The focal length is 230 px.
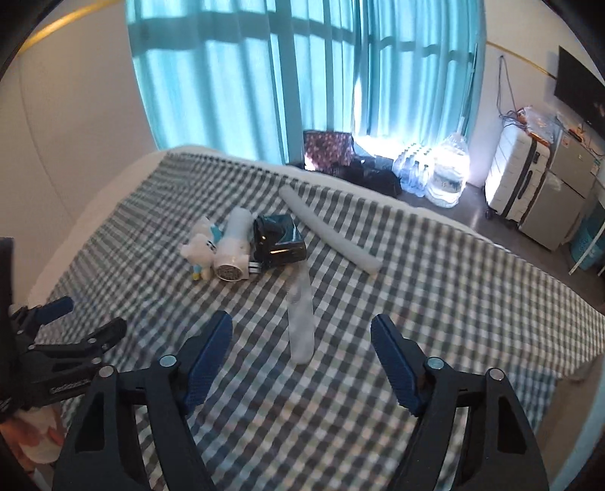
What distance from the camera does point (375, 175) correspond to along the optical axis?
1296 millimetres

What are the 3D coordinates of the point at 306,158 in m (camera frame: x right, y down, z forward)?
(0.033, -0.614, 1.411)

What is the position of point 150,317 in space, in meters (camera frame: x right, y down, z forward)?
(-0.188, 0.079, 0.239)

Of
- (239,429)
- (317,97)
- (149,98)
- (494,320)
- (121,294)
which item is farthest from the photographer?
(317,97)

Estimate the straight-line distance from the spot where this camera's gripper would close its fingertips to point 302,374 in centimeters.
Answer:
9.9

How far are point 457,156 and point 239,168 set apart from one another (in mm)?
1205

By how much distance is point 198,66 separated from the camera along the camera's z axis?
1.781 ft

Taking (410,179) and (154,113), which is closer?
(154,113)

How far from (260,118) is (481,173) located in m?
1.560

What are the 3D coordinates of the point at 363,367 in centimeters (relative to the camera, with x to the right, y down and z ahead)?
(5.7, 10.4, 19.2)

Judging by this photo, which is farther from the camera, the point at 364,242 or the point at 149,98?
the point at 149,98

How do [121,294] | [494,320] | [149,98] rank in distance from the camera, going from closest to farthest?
[494,320] < [121,294] < [149,98]

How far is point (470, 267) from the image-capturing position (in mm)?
233

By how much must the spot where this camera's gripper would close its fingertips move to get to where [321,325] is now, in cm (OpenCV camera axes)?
(1.9, 3.4, 9.6)

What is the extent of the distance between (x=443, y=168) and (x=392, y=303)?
3.980ft

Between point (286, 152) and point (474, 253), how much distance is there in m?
1.190

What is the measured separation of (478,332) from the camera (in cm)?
18.8

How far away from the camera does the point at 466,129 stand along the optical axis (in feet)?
3.871

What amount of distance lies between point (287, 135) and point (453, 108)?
4.047ft

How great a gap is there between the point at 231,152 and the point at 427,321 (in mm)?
911

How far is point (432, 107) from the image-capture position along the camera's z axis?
1.266 metres

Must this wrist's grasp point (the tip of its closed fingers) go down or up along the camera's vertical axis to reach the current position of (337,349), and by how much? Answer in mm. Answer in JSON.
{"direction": "down", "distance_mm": 54}

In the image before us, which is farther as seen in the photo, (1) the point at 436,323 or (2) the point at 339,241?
(2) the point at 339,241

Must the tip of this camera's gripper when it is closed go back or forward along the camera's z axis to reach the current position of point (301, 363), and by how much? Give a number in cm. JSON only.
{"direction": "forward", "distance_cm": 7.4}

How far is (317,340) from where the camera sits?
0.707 feet

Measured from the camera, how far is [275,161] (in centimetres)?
107.7

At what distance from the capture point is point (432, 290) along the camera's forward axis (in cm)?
22.7
